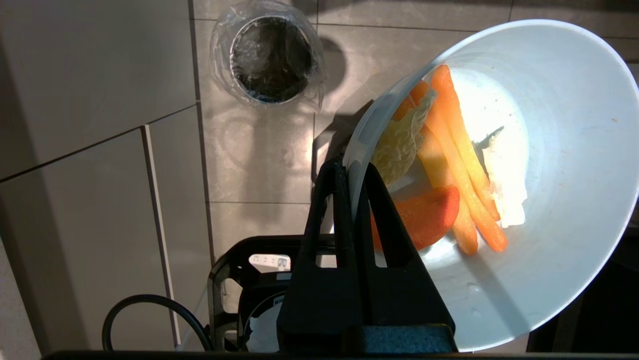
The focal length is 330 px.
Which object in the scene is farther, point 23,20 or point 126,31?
point 126,31

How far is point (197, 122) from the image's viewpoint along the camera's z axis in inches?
37.73

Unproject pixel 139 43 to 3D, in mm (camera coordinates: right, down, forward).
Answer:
(-339, -267, 610)

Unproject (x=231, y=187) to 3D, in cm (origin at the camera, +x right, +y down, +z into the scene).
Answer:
(-30.9, 1.0, 115.0)

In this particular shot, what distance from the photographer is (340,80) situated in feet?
3.388

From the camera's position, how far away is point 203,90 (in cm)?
102.2

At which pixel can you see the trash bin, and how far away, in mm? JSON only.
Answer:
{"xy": [272, 58], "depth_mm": 782}

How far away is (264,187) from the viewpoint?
1.156 metres

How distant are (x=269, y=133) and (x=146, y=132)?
475mm

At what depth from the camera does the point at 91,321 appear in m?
0.496

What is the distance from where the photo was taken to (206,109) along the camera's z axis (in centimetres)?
104.4

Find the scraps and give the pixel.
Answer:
(452, 150)

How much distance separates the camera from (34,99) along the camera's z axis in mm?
381

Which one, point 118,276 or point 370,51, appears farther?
point 370,51

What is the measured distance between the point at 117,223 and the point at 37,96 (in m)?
0.245

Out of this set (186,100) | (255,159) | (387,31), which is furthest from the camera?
(255,159)

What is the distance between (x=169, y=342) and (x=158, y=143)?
492 millimetres

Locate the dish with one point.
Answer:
[559,150]

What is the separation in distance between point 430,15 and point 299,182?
2.195 ft

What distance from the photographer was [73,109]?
0.446m
